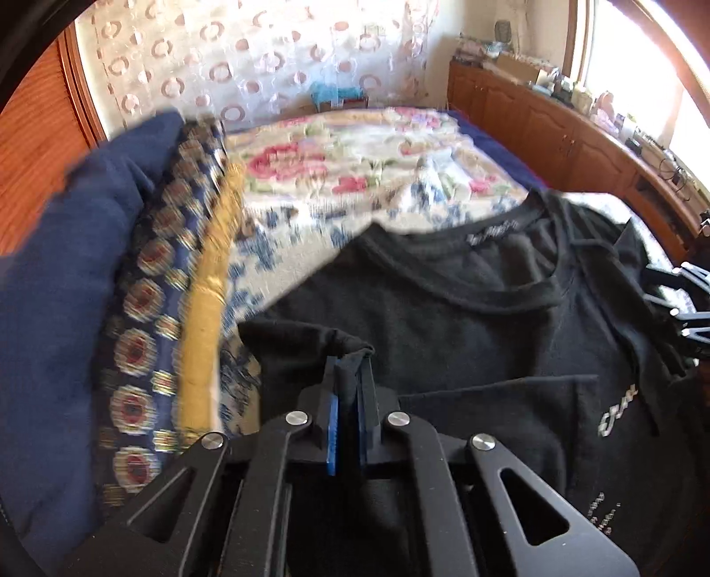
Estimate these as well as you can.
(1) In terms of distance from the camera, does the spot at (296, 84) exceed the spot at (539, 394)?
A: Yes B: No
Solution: A
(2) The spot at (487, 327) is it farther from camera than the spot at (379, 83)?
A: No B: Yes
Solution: A
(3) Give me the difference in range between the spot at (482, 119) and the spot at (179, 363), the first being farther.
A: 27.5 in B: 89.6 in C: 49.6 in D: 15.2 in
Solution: C
